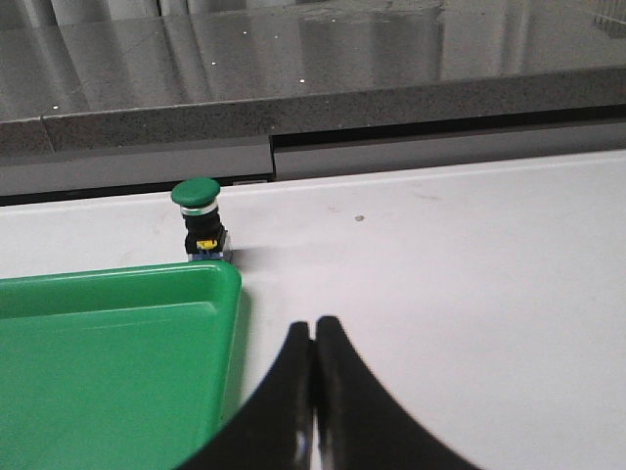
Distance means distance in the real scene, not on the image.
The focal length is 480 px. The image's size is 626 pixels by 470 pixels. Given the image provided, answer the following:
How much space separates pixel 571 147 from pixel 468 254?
0.787ft

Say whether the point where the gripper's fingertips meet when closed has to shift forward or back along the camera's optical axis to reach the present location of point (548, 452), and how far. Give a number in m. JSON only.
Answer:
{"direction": "forward", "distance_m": 0.139}

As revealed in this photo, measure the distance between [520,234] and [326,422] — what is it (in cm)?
38.4

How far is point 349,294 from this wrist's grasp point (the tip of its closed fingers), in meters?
0.260

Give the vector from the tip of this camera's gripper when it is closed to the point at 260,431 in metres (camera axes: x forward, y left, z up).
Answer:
(-0.047, 0.010, 0.002)

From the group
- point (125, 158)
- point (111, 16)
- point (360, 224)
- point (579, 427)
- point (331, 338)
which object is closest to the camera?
point (331, 338)

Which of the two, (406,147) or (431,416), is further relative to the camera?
(406,147)

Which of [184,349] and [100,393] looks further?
[184,349]

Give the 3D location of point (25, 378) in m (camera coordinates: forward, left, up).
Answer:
(0.328, 0.192, -0.104)

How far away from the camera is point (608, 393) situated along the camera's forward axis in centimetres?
28.3

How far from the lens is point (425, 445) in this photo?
0.065 metres

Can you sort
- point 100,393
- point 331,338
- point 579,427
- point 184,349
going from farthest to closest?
point 184,349 → point 100,393 → point 579,427 → point 331,338

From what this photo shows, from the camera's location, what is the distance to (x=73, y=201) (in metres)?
0.547

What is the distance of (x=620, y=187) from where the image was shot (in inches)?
18.71

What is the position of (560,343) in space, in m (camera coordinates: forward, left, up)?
(0.318, -0.164, -0.078)

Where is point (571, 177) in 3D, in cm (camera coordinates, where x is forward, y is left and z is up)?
(49.8, -26.8, 4.7)

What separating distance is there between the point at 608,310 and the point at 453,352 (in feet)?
0.388

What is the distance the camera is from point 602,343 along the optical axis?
1.034 feet

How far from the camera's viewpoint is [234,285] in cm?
35.7

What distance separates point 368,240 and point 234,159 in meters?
0.193

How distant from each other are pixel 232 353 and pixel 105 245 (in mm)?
223

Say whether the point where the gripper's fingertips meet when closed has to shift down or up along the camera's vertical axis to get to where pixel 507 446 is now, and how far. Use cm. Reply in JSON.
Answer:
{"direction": "down", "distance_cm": 8.8}

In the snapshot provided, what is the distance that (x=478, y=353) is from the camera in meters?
0.316

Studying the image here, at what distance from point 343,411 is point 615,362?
0.297 m

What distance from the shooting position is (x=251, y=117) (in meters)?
0.496

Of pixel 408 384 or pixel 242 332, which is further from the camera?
pixel 242 332

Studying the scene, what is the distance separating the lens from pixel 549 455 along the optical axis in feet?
0.836
